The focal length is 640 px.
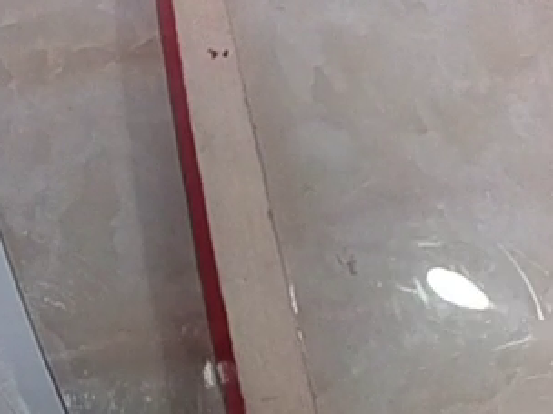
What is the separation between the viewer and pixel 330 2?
20.9cm

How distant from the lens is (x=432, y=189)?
0.187 meters

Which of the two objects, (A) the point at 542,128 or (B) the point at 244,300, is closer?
(B) the point at 244,300

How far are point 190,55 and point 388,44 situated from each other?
0.068 metres

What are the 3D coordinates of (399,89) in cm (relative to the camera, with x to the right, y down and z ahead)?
(3.9, -3.8, 20.1)

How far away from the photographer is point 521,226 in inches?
7.53

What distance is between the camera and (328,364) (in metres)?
0.157

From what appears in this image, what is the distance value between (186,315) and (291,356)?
0.028m

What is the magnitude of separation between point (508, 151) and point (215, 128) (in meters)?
0.097

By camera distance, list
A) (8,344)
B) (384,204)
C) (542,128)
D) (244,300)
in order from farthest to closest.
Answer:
(542,128) → (384,204) → (244,300) → (8,344)

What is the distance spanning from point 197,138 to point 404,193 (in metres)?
0.062

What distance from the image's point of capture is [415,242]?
0.179 m

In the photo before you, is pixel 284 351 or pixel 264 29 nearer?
pixel 284 351

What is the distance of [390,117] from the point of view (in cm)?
19.5

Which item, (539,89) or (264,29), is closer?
(264,29)

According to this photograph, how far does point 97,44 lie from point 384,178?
0.092m

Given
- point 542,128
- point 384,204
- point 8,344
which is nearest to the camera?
point 8,344

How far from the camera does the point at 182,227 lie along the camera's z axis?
0.163 m

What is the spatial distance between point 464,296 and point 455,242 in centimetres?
1.7

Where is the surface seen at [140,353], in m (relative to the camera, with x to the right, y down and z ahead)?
(-0.032, 0.034, 0.147)

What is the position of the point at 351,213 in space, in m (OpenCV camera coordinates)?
(0.021, 0.002, 0.177)

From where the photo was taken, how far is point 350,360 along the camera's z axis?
0.522 feet

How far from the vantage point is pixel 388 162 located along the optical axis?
7.38 inches
